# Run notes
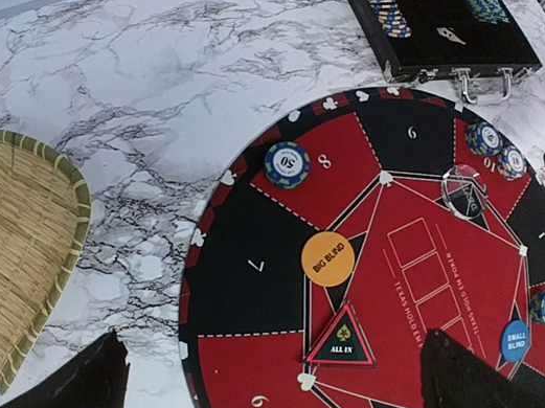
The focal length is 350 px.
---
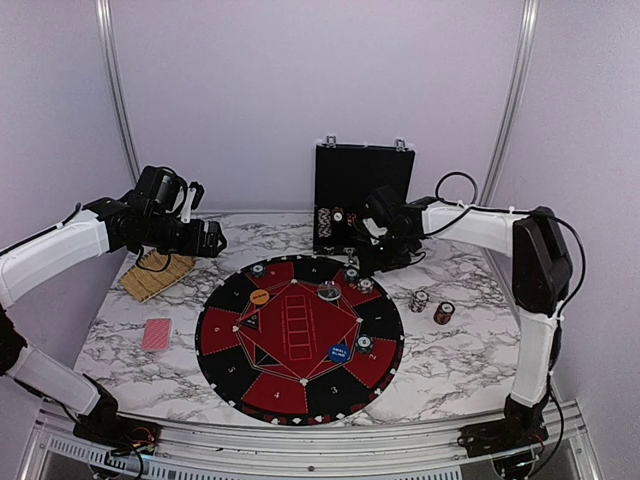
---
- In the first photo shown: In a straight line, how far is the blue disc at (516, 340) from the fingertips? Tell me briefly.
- About 36.3 cm from the blue disc at (516, 340).
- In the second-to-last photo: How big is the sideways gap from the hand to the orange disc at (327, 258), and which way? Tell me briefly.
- For the orange disc at (327, 258): 5.0 cm right.
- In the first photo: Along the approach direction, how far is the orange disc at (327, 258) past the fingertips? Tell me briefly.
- Roughly 18.0 cm ahead of the tips.
